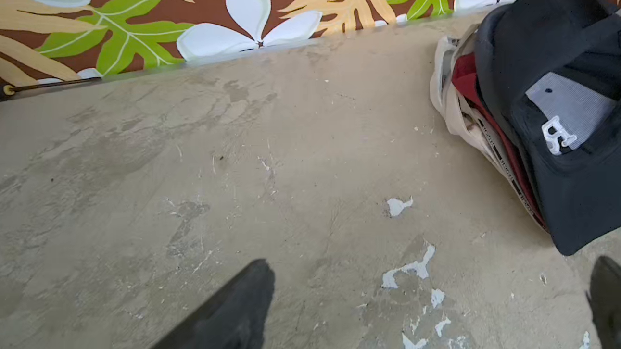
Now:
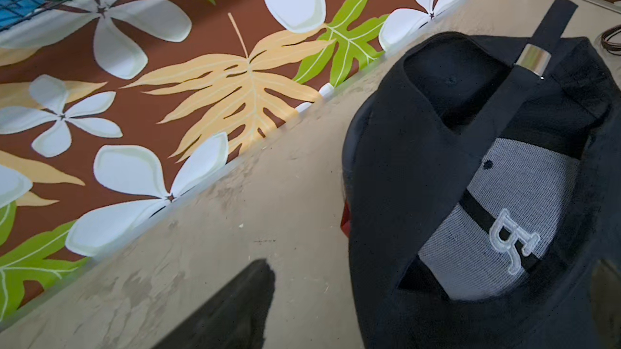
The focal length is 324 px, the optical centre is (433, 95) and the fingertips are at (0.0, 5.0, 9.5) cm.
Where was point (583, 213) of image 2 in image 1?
[612, 129]
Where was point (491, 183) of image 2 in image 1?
[549, 100]
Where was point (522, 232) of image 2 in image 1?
[564, 133]
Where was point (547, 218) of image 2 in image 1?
[584, 130]
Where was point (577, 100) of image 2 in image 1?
out of view
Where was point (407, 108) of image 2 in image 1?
[547, 8]
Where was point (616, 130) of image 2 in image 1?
out of view
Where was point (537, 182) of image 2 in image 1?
[581, 110]
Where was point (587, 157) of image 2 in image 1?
out of view
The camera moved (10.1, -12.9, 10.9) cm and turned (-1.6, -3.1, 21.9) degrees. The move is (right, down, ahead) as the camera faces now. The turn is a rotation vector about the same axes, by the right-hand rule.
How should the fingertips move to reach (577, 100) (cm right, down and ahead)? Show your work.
In image 1: out of view, so can't triangulate
Depth by eye ~ 23.6 cm
Right of the camera = (x - centre x) * depth / focal length = (577 - 433) * 23.6 / 324 = 10.5 cm
Down from the camera = (y - centre y) * depth / focal length = (100 - 95) * 23.6 / 324 = 0.4 cm
Offset = (right, down, depth) - fingertips = (10.5, 0.4, 23.6) - (0.0, 5.0, 9.5) = (10.5, -4.6, 14.1) cm
Is that point where the fingertips would close? no
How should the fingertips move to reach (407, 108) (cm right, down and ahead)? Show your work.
In image 1: (547, 8)
Lens distortion: small
With the camera's turn undone = (547, 8) rotated by (1.6, 3.1, -21.9) degrees = (524, -44)
Shift in y = -44 - 108 = -152 px
Pixels from centre = -44 - 95 = -139 px
Depth = (focal length * move down - pixels from centre * move ahead) / shift = (324 * (-12.9) - (-139) * 10.9) / (-152) = (-4179.6 - (-1515.1)) / (-152) = -2664.5 / (-152) = 17.5 cm
Right of the camera = (x - centre x) * depth / focal length = (407 - 433) * 17.5 / 324 = -1.4 cm
Down from the camera = (y - centre y) * depth / focal length = (108 - 95) * 17.5 / 324 = 0.7 cm
Offset = (right, down, depth) - fingertips = (-1.4, 0.7, 17.5) - (0.0, 5.0, 9.5) = (-1.4, -4.3, 8.0) cm
Is that point where the fingertips would close? no
